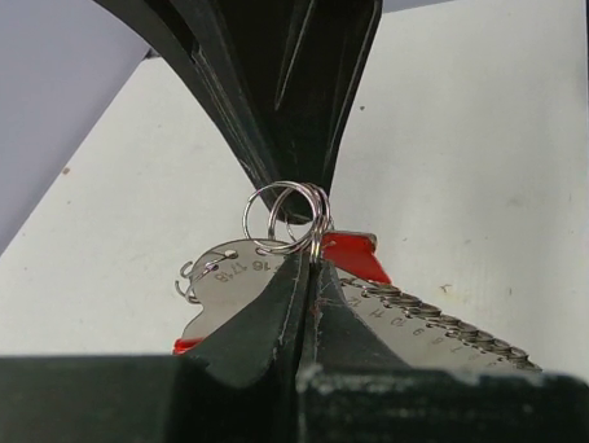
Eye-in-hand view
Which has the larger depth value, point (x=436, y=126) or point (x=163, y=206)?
Point (x=163, y=206)

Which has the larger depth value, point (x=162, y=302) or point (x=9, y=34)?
Point (x=9, y=34)

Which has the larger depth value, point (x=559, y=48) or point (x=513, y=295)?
Point (x=559, y=48)

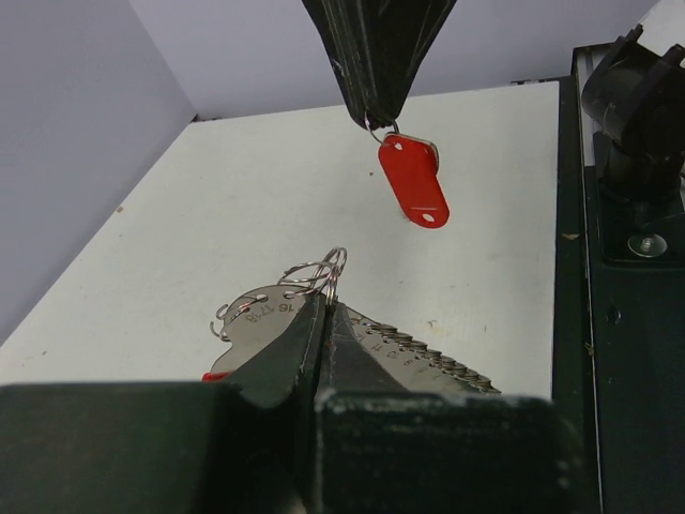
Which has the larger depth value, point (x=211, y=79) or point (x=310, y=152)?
Point (x=211, y=79)

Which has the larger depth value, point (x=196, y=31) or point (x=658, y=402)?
Point (x=196, y=31)

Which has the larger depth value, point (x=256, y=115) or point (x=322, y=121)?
Point (x=256, y=115)

